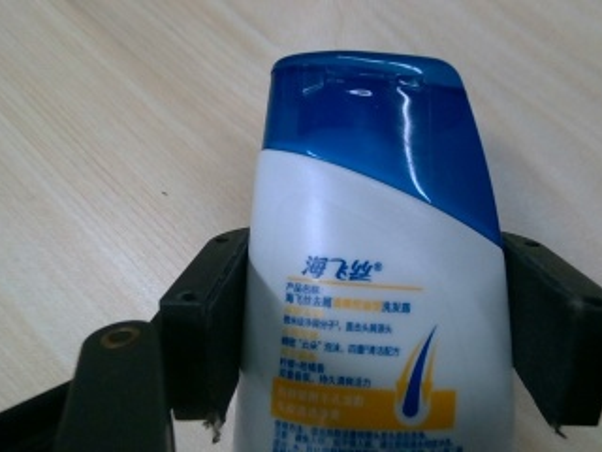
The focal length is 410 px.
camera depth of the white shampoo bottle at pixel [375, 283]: 7.2cm.
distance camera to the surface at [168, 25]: 14.8cm.
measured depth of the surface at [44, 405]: 6.5cm.
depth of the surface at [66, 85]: 15.0cm.
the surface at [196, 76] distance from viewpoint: 14.3cm.
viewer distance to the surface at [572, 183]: 11.7cm.
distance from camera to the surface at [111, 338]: 6.7cm.
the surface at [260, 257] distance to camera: 8.2cm.
